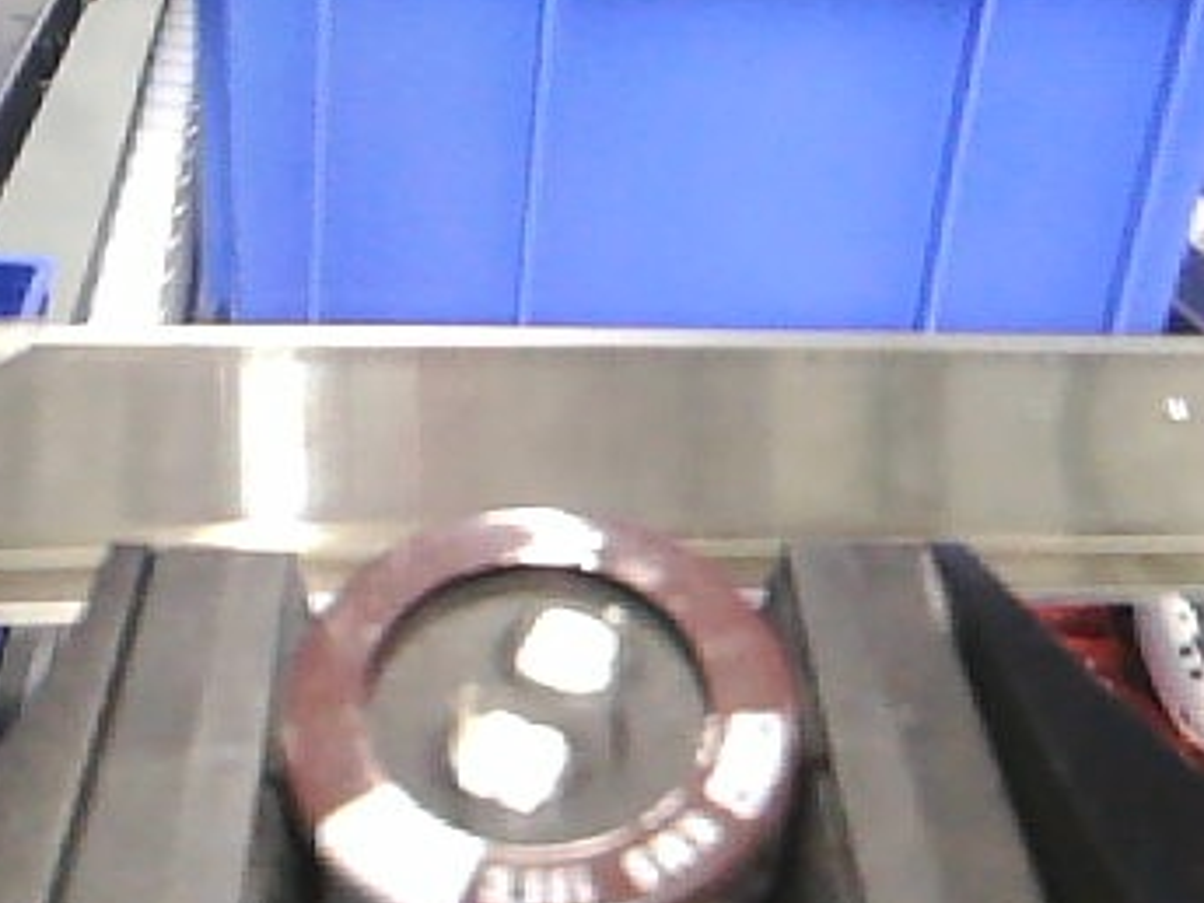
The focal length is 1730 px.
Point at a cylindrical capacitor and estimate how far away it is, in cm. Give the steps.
Pixel: (540, 708)
Opposite edges: (295, 803), (785, 803)
Size in the image = 785 - 295 = 490 px
Real size ≈ 2.5 cm
Depth = focal length × real size / size in the image = 1730 × 2.5 / 490 = 8.8 cm
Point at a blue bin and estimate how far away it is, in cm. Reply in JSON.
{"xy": [624, 12], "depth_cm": 52.1}
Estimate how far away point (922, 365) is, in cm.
57.0
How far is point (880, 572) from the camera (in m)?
0.107
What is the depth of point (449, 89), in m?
0.530
